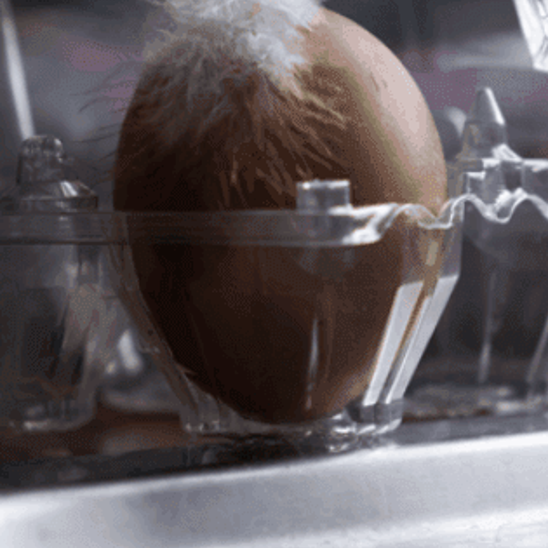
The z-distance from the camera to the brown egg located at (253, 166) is 20.1cm.
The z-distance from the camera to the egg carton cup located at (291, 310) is 20.1cm.
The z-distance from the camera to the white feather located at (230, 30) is 20.6cm.
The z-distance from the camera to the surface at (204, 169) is 20.2cm.
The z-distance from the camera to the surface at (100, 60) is 22.7cm.
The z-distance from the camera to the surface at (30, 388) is 23.3cm.
